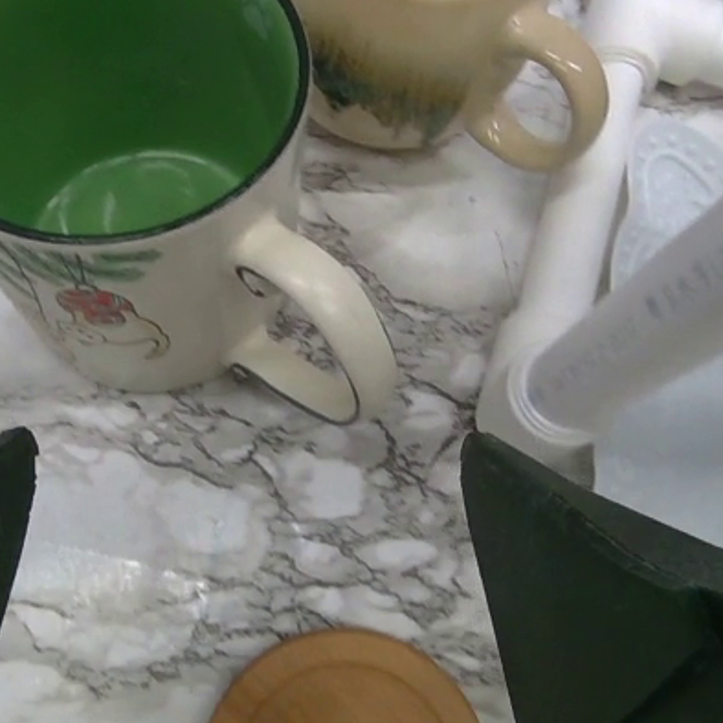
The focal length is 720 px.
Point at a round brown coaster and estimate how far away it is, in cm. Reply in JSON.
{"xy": [340, 707], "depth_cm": 22.2}
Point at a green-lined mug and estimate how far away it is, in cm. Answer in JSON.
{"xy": [100, 81], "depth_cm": 23.8}
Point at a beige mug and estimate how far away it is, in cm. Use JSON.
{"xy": [422, 0], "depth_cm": 21.4}
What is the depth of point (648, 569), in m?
0.079
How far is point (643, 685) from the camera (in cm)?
7.6
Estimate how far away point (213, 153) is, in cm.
26.8
